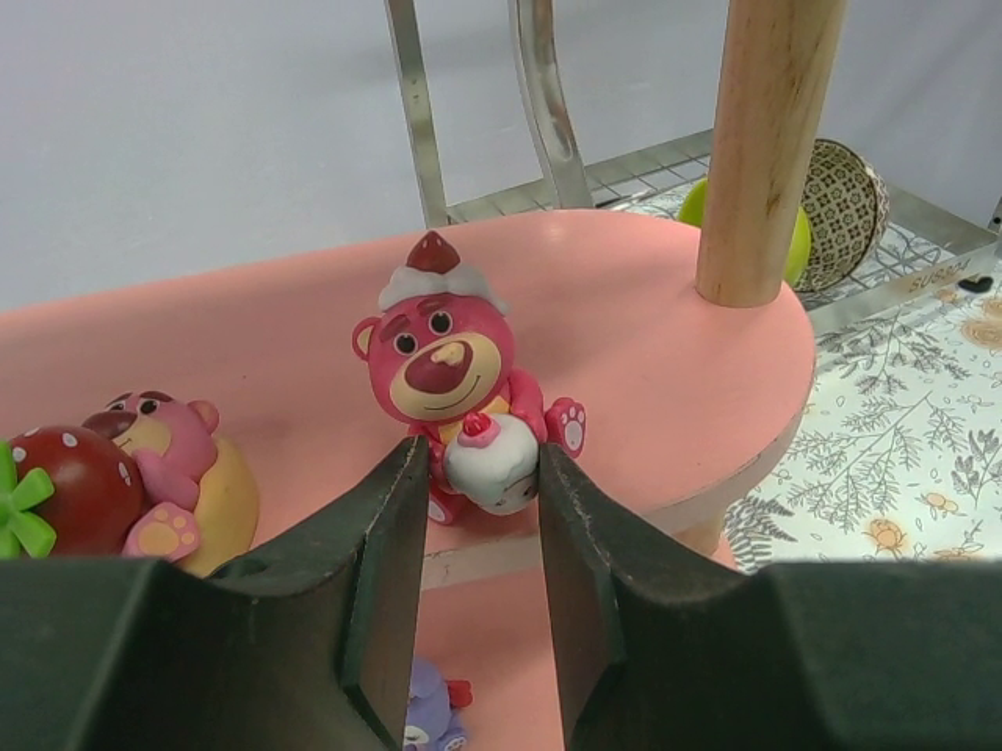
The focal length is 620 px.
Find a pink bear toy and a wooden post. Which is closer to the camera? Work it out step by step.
Pink bear toy: at (436, 351), depth ≈ 14.2 cm
Wooden post: at (780, 43), depth ≈ 16.3 cm
Depths: 14.2 < 16.3
Closer: pink bear toy
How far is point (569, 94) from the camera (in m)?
0.651
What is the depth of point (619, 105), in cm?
68.6
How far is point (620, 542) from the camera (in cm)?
8.5
